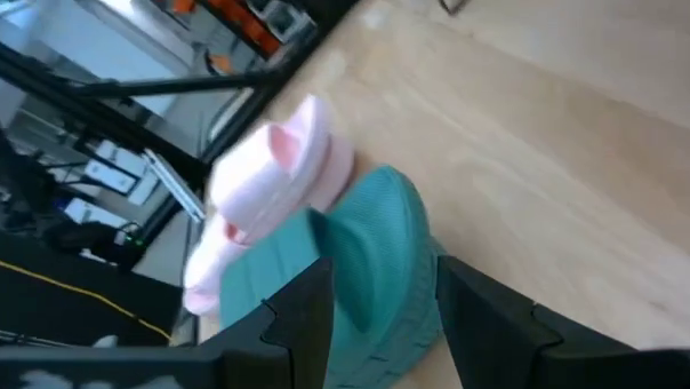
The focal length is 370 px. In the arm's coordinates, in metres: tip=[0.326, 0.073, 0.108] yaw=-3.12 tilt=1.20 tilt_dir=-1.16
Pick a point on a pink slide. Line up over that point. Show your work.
Pink slide: pixel (285, 171)
Where the gripper would land: (542, 361)
Offset right in the image ≈ -0.130 m
Offset up in the image ≈ 0.163 m
Image right, in the arm's axes = (cos(yaw), sin(yaw)) = (cos(-3.12), sin(-3.12)) = (-1.000, -0.022)
Image up, in the arm's axes = (-sin(yaw), cos(yaw)) = (0.022, -1.000)
Move = offset right · image right + offset up · image up = -0.130 · (-1.000, -0.022) + 0.163 · (0.022, -1.000) = (0.134, -0.160) m
New position = tip + move = (0.326, 0.073) + (0.134, -0.160) = (0.460, -0.087) m
Length of the move = √(0.134² + (-0.160)²) = 0.209 m
Lined up before moving (within 0.02 m)? 0.209 ≥ 0.02, so no
